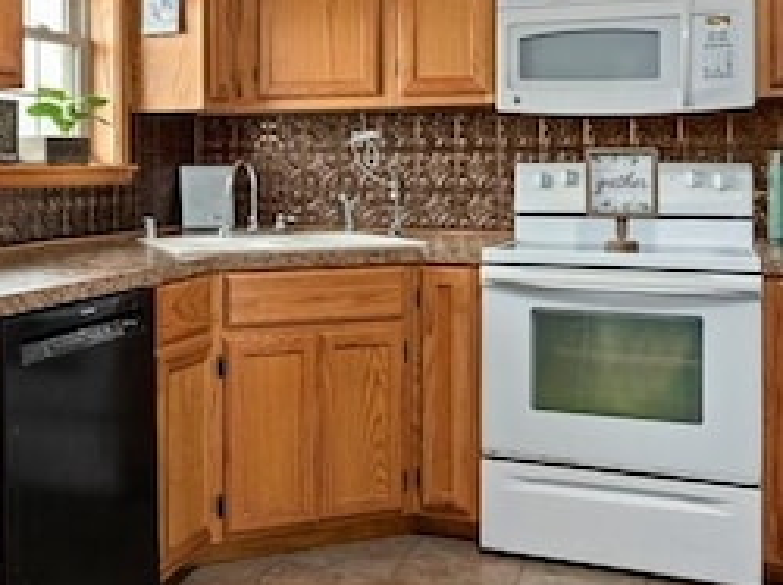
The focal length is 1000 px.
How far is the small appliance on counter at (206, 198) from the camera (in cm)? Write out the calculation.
Edge pixels: (205, 164), (205, 232)
Real size ≈ 25.8 cm
Size in the image = 232 − 164 = 68 px
Depth = focal length × real size ÷ size in the image = 1000 × 25.8 ÷ 68 = 379.4 cm
